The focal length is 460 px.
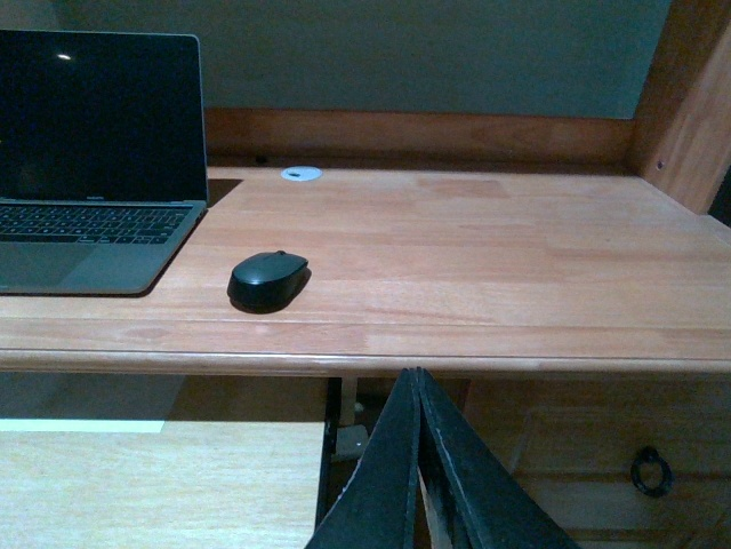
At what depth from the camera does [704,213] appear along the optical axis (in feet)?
1.981

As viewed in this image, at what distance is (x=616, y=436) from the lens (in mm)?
421

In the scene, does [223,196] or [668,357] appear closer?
[668,357]

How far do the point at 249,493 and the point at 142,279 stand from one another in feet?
0.743

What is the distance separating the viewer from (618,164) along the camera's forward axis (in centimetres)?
76.4

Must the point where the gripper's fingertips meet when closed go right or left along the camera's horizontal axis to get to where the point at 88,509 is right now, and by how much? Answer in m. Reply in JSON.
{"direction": "left", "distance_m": 0.208}

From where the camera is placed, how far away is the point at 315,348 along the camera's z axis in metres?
0.368

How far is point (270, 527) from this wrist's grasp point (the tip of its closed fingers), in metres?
0.274

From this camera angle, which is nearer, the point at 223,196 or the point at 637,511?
the point at 637,511

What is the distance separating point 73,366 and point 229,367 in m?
0.125

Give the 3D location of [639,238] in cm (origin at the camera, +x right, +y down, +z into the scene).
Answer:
(32.6, -4.9, 53.8)

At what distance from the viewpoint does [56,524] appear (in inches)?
12.39

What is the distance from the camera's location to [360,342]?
375 mm

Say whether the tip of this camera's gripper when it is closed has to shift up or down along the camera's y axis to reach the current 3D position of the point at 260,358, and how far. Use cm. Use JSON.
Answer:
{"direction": "down", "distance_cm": 4.0}

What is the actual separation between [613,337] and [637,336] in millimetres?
22

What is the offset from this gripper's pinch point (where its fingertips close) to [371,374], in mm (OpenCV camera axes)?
(-3, 53, 265)

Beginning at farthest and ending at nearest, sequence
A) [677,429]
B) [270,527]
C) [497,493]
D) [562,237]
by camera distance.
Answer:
1. [562,237]
2. [677,429]
3. [270,527]
4. [497,493]

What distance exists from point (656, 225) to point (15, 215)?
2.613ft

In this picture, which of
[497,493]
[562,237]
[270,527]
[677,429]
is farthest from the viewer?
[562,237]

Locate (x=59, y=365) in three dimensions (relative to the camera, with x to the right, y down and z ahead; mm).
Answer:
(-244, 68, 359)

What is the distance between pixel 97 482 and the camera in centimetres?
34.3

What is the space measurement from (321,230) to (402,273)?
0.133 meters

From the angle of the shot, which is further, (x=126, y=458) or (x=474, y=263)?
(x=474, y=263)

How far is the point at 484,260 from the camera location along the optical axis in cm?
49.1

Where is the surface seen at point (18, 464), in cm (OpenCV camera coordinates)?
(-27.2, 14.5, 35.4)

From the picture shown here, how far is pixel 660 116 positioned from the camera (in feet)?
2.237

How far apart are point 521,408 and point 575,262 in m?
0.185
